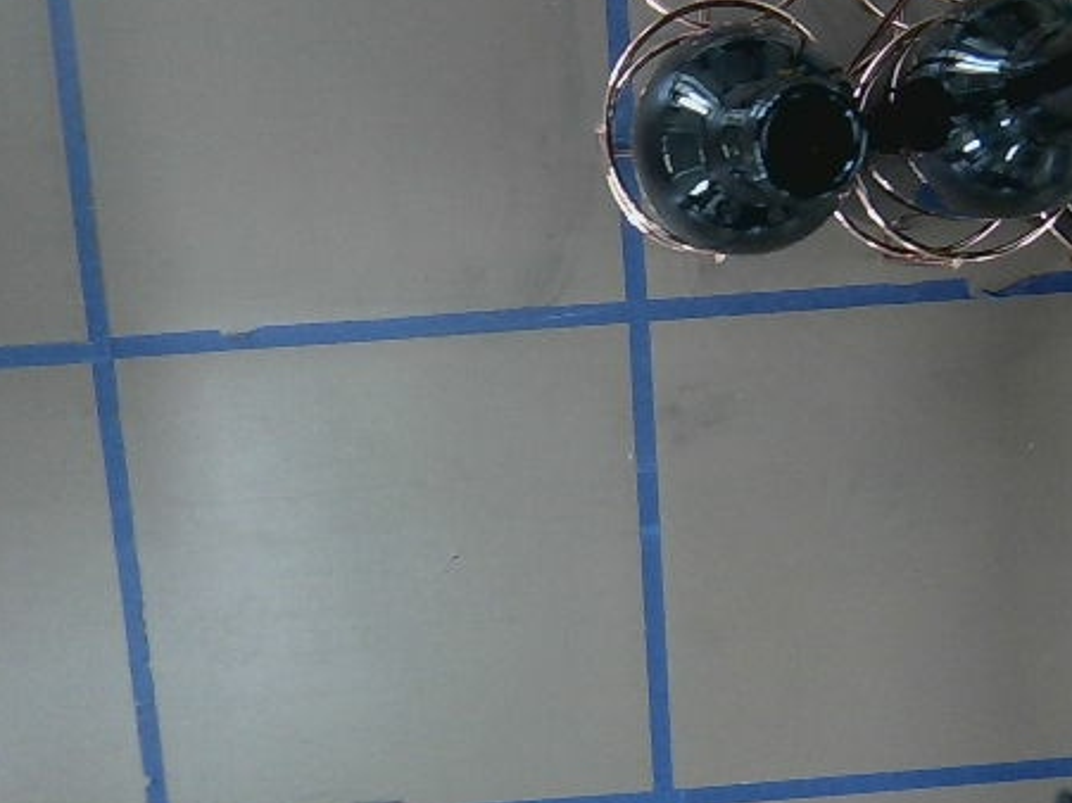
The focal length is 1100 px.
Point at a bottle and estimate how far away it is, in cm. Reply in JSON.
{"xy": [745, 129], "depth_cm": 26.7}
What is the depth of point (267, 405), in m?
0.50
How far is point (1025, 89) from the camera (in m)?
0.31
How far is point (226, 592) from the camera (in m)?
0.52
